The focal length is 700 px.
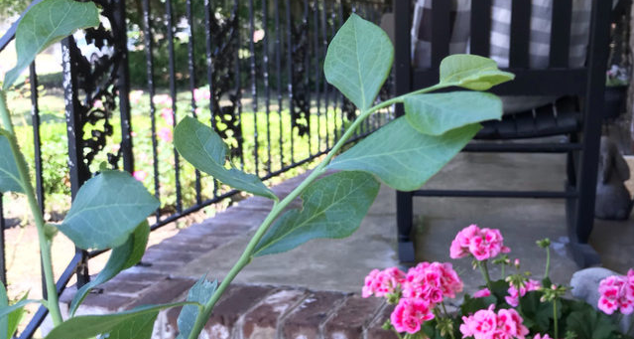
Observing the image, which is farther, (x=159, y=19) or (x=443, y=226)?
(x=159, y=19)

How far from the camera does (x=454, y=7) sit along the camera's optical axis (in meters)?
2.01

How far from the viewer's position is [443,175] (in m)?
3.22

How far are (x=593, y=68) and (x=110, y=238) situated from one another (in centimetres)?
173

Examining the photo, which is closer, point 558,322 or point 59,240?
point 558,322

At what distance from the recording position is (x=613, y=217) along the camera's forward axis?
2388 mm

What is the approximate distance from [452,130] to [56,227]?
0.73 ft

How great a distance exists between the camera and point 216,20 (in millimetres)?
2480

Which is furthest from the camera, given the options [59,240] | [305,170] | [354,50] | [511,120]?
[305,170]

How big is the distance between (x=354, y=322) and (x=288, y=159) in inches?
128

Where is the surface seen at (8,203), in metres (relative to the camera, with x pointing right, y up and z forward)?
(-1.53, -0.17, 3.51)

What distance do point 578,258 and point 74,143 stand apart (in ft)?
4.43

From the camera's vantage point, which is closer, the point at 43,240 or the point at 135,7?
the point at 43,240

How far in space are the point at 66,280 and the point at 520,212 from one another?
159 centimetres

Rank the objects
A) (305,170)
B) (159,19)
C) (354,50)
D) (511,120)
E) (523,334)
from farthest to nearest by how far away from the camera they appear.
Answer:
1. (159,19)
2. (305,170)
3. (511,120)
4. (523,334)
5. (354,50)

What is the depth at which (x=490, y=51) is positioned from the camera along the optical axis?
1994mm

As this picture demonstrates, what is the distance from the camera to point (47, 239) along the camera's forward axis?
0.41 m

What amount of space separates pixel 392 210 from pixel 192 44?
37.0 inches

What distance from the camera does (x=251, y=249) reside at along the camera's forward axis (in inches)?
16.6

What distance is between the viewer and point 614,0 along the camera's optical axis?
200 cm

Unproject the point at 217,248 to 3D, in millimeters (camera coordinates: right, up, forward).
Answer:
(-308, -243, 2191)

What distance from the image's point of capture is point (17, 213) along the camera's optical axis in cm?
382

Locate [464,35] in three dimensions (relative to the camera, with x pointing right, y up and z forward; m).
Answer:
(0.43, 0.39, 2.03)
